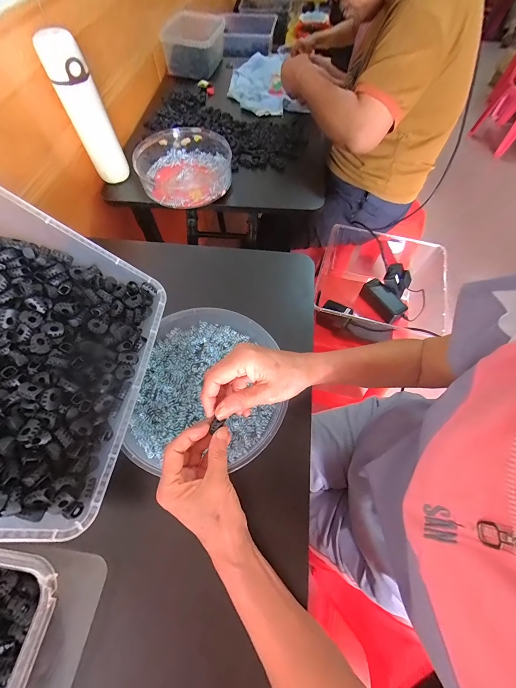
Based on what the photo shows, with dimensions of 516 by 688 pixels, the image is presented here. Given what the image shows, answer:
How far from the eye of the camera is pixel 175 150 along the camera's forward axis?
637 mm

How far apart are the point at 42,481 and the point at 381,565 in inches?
16.31

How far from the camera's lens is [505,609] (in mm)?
187

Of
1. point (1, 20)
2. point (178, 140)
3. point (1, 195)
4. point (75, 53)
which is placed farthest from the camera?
point (178, 140)

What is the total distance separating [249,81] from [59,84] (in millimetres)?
640

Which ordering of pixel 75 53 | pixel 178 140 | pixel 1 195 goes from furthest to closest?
1. pixel 178 140
2. pixel 75 53
3. pixel 1 195

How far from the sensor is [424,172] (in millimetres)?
825

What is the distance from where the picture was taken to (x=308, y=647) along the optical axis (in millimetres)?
239

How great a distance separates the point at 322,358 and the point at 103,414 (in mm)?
253

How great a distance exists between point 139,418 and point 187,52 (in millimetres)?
1103

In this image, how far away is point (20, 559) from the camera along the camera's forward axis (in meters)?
0.195

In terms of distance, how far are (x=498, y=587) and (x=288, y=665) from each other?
0.176m

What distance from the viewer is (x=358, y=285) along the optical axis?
881 millimetres

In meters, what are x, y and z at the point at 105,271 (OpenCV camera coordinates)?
(-0.197, -0.094, 0.356)

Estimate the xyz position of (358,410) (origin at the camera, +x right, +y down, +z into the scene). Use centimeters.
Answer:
(19.3, 12.8, 53.3)

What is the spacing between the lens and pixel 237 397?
0.896 ft

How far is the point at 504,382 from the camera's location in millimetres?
215

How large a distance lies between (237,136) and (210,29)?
52.5cm

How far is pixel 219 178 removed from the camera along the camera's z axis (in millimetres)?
600

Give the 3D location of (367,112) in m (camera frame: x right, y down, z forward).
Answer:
(0.221, -0.467, 0.556)

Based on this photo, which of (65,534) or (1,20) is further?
(1,20)

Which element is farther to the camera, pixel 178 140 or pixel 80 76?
pixel 178 140
